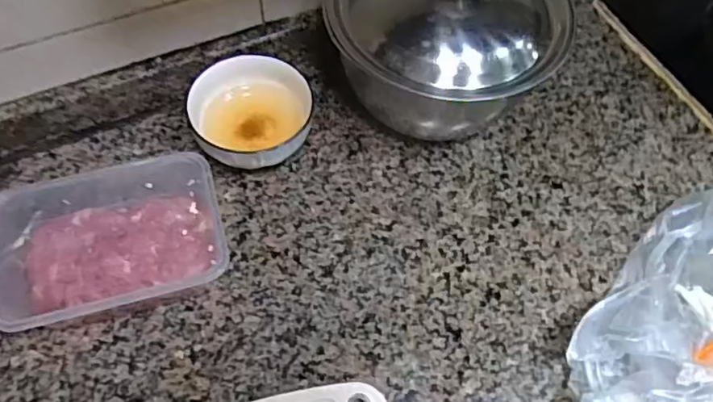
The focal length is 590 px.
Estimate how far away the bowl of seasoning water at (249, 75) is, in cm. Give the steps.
Opposite edges: (185, 105), (313, 105)
Actual size ≈ 11.9 cm
Size in pixels = 313 - 185 = 128 px
Distance from the camera = focal length * actual size / size in pixels = 590 * 11.9 / 128 = 54.9 cm
